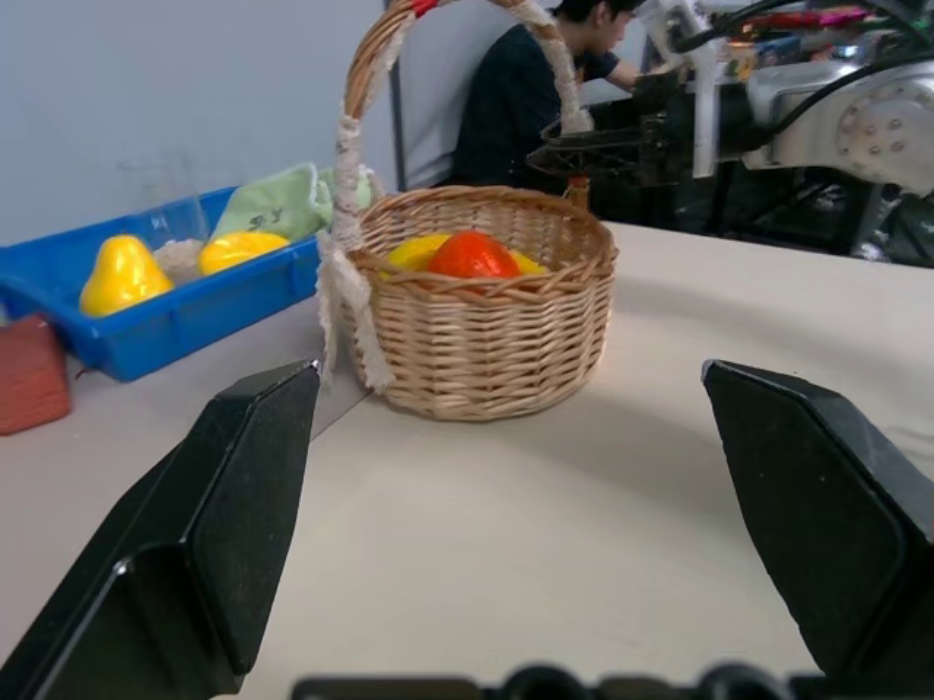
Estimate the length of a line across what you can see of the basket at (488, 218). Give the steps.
Real size ≈ 17.3 cm
Edges: (338, 192), (612, 241)
Apparent size = √((612 - 338)² + (241 - 192)²) = 278 px
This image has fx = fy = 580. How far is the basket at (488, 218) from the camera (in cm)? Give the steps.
Distance from the camera = focal length × real size / apparent size = 580 × 17.3 / 278 = 36.1 cm
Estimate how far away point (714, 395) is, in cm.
9.8
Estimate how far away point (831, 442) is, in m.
0.07
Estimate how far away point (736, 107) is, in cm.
31.7
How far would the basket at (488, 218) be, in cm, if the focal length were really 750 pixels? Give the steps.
Distance from the camera = focal length × real size / apparent size = 750 × 17.3 / 278 = 46.7 cm
